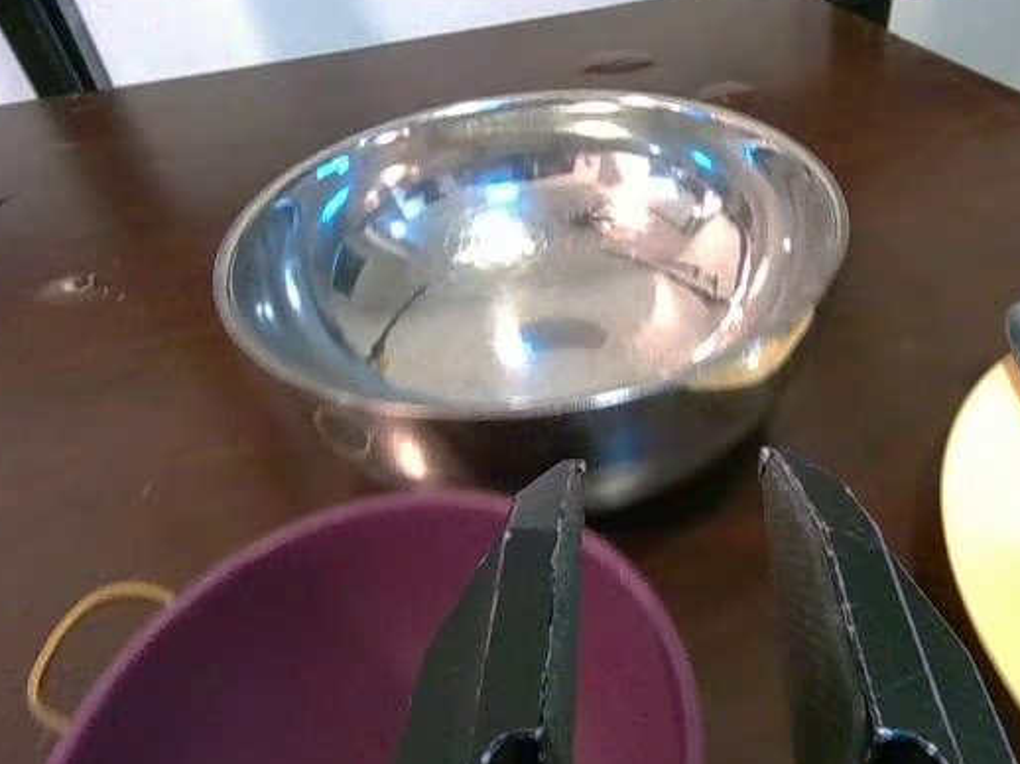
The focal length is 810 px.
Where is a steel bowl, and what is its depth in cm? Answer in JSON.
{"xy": [532, 284], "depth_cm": 29.6}
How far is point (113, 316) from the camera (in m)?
0.342
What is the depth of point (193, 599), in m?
0.155
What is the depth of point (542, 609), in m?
0.077
